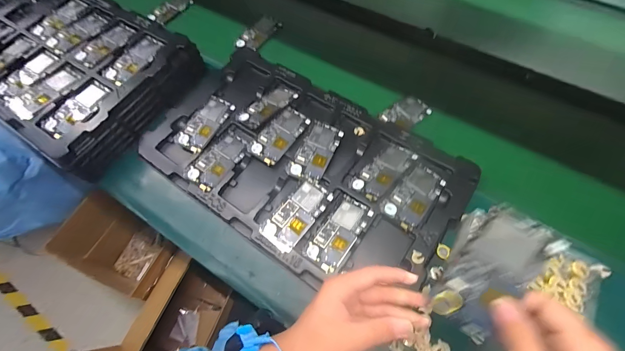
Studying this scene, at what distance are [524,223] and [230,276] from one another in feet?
1.341

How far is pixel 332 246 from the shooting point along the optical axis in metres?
0.467

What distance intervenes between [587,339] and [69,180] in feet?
4.455

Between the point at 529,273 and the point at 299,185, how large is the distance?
1.094 ft

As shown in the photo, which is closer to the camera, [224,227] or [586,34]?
[224,227]

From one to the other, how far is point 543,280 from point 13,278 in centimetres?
160.0

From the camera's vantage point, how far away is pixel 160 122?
58.7 centimetres

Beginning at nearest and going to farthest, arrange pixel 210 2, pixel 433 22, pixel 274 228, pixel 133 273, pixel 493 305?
1. pixel 493 305
2. pixel 274 228
3. pixel 433 22
4. pixel 133 273
5. pixel 210 2

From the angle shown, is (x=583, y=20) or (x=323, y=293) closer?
(x=323, y=293)

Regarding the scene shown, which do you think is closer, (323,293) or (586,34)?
(323,293)

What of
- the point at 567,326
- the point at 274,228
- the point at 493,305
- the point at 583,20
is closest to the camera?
the point at 567,326

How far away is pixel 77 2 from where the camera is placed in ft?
2.197

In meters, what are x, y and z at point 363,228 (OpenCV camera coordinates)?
(0.082, 0.084, 0.473)

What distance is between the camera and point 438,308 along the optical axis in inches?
12.14

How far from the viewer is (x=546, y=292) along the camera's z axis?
1.271 ft

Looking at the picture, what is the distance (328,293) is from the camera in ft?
1.033

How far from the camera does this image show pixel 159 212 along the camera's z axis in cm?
52.4

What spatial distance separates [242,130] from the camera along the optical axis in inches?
22.40

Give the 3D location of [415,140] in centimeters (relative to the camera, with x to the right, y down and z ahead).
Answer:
(19.0, -6.5, 54.3)

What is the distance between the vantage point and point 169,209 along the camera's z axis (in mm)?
522

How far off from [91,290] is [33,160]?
530 millimetres

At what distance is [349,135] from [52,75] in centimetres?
58.9

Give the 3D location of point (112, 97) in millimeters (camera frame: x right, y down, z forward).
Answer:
(-365, -143, 539)
